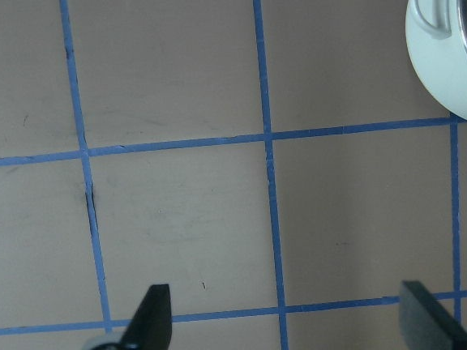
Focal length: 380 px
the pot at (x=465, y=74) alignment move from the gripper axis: Right: 7.6 in / up: 4.6 in.
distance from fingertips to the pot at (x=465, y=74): 12.3 in.
